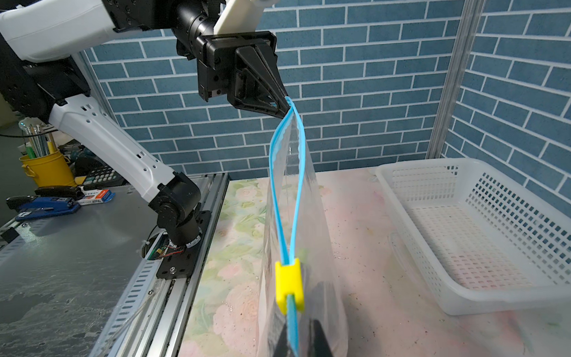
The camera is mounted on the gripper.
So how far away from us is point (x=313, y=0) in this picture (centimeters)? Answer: 61.5cm.
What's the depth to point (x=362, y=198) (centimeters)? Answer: 63.3cm.
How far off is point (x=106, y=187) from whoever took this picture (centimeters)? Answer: 79.8cm.
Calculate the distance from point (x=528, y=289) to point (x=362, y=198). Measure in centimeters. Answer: 38.5cm.
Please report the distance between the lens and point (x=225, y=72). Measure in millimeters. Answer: 263mm.
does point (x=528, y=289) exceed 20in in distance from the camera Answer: No.
